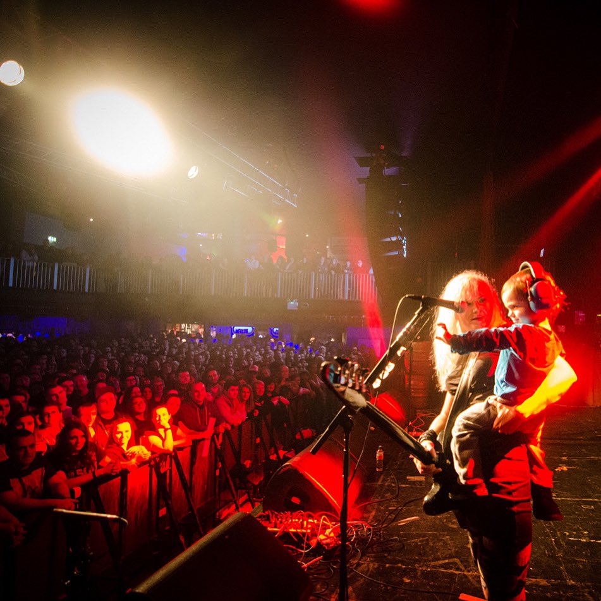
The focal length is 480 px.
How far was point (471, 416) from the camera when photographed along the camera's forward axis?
2.06 m

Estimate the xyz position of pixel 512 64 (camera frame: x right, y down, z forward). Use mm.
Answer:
(1898, -2112, 4250)

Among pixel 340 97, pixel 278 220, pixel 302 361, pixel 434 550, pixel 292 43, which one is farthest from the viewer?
pixel 278 220

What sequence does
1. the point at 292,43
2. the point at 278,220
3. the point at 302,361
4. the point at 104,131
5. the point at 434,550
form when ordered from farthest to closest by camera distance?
the point at 278,220, the point at 302,361, the point at 104,131, the point at 292,43, the point at 434,550

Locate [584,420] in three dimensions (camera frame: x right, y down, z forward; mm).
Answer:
(5583, 2357, 9336)

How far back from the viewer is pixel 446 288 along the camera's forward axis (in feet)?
8.48

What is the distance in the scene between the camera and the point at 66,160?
43.6 ft

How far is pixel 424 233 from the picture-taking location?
7781mm

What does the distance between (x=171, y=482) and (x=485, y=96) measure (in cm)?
522

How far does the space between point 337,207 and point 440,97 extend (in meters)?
7.78

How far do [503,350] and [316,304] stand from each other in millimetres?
14418

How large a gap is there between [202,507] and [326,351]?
976 centimetres

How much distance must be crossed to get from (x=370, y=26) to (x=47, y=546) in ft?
15.8

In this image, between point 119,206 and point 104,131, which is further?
point 119,206

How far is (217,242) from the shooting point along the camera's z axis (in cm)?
2500

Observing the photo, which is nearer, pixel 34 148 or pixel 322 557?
pixel 322 557

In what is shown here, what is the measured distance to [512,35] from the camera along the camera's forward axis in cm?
374

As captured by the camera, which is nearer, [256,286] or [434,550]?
[434,550]

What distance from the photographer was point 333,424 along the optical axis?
2.17m

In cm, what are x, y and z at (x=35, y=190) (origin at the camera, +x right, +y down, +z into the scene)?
(-924, -383, 1656)

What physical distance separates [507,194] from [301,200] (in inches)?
252

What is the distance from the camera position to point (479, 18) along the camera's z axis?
3832 millimetres

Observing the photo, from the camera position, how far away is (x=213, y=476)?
5.72 metres
